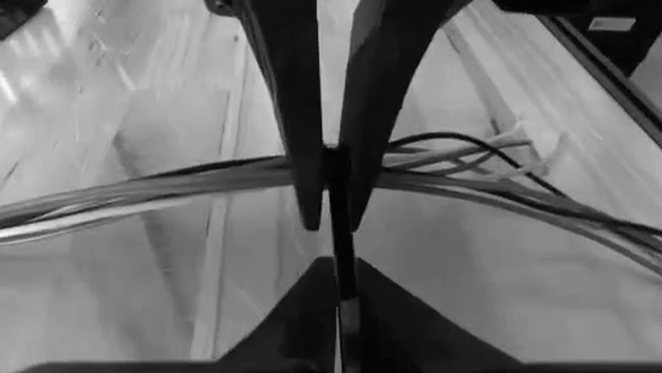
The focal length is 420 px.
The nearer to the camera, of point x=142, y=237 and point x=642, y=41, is point x=142, y=237.
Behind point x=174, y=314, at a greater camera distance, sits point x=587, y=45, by 6.3 inches.
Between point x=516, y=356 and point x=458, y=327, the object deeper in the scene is point x=516, y=356.
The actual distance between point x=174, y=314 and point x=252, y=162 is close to 2.1 inches.
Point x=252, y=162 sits 5.3 inches from the camera.
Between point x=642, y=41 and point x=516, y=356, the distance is 19.6 inches.
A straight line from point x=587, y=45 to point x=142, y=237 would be 11.5 inches long.
